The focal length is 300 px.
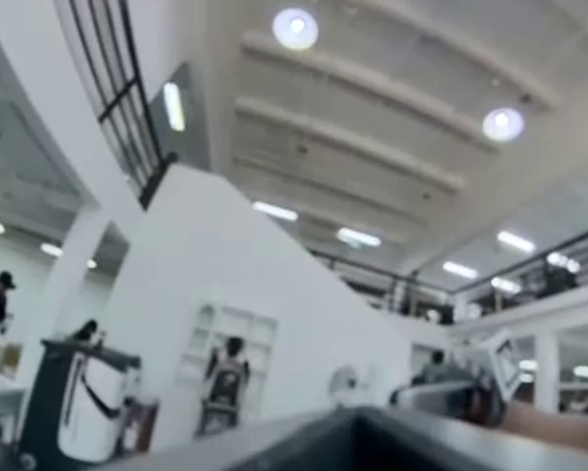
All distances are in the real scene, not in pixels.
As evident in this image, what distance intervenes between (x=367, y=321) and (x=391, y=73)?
4.334 meters

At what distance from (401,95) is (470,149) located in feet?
6.766

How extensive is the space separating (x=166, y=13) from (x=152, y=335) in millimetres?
3680

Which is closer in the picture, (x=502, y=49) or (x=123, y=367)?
(x=123, y=367)

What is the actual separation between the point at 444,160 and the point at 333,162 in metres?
2.589

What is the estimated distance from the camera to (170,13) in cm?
316.7

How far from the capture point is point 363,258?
931.2 centimetres

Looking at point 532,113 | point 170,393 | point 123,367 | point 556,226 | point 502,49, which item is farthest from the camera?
point 556,226

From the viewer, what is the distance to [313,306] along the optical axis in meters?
3.823

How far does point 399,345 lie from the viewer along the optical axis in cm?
380.1

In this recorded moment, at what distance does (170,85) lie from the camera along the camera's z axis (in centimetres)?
559.3

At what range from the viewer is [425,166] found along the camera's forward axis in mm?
6410

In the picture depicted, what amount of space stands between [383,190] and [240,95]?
4.066 metres

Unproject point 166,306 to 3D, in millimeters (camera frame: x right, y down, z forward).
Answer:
(-1521, 816, 3477)

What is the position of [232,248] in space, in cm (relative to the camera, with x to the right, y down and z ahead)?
(-79.8, 16.5, 396.2)

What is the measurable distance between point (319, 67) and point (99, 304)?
5.880 meters

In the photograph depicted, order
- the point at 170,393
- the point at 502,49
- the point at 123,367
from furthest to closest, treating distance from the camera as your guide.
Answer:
the point at 502,49
the point at 170,393
the point at 123,367

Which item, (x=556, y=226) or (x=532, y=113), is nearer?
(x=532, y=113)

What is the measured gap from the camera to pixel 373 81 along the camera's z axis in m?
4.999

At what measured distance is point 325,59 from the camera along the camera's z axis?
503.4cm

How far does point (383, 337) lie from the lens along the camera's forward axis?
3.816 m

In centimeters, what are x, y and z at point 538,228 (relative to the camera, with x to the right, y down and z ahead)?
(589.0, -27.6, 589.8)

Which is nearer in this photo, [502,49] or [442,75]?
[502,49]
